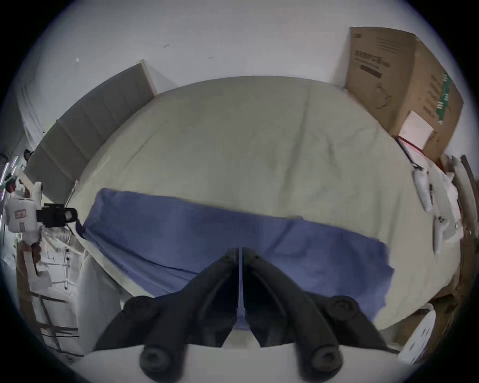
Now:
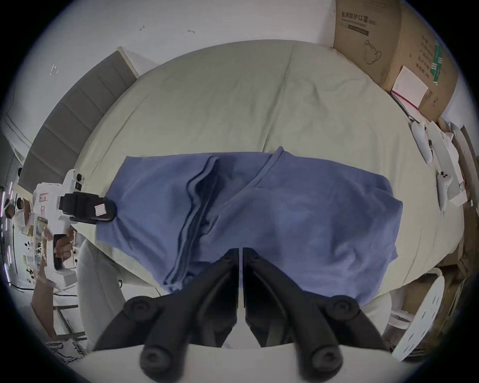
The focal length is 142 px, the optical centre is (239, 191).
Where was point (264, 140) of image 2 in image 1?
[282, 202]
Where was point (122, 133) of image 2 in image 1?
[136, 157]
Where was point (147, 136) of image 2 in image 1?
[163, 171]
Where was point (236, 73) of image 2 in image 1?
[256, 116]
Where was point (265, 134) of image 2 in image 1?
[283, 194]
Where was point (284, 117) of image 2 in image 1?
[301, 177]
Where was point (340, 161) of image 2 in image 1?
[347, 223]
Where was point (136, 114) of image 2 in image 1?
[152, 140]
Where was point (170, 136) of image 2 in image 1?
[188, 178]
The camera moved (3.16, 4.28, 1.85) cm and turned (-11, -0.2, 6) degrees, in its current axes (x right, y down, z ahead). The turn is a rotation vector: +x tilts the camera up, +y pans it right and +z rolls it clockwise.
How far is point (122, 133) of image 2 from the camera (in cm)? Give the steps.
Same point in image 1: (136, 157)
Lens distortion: too large to triangulate
Depth by eye ≈ 31.8 cm
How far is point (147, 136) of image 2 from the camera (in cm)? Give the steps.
Same point in image 1: (163, 171)
Lens distortion: too large to triangulate
Depth by eye ≈ 27.0 cm
